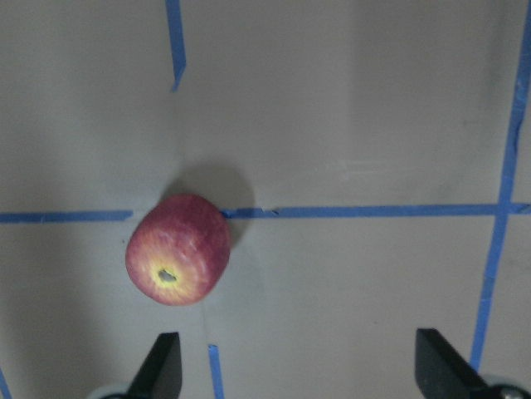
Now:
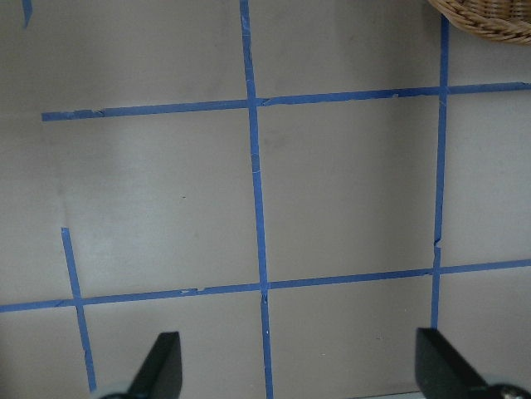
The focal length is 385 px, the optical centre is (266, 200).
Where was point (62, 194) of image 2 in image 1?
[212, 307]
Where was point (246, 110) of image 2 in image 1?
[492, 218]
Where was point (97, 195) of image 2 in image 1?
[257, 313]
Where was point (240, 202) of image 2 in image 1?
[452, 334]
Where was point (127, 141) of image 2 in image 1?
[306, 251]
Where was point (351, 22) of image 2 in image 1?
out of view
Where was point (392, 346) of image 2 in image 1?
out of view
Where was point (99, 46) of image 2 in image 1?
[283, 123]
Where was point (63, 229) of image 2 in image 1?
[211, 347]
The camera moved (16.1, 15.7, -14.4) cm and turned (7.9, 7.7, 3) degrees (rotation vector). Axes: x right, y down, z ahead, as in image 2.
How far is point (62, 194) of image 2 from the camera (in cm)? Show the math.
In image 1: (212, 307)
Lens distortion: small
With the camera's turn undone = (212, 307) rotated by (-7.9, -7.7, -3) degrees = (161, 375)
Parallax in y = 375 - 194 = 181 px
Pixels from centre = 375 - 200 = 175 px
Depth = (focal length · move down - pixels from centre · move ahead) / parallax = (385 · 15.7 - 175 · (-14.4)) / 181 = (6044.5 - (-2520)) / 181 = 8564.5 / 181 = 47.3 cm
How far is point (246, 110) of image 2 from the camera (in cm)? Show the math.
In image 1: (492, 218)
Lens distortion: small
With the camera's turn undone = (492, 218) rotated by (-7.9, -7.7, -3) degrees = (432, 259)
Parallax in x = 432 - 246 = 186 px
Pixels from centre = 432 - 266 = 166 px
Depth = (focal length · move right - pixels from centre · move ahead) / parallax = (385 · 16.1 - 166 · (-14.4)) / 186 = (6198.5 - (-2390.4)) / 186 = 8588.9 / 186 = 46.2 cm
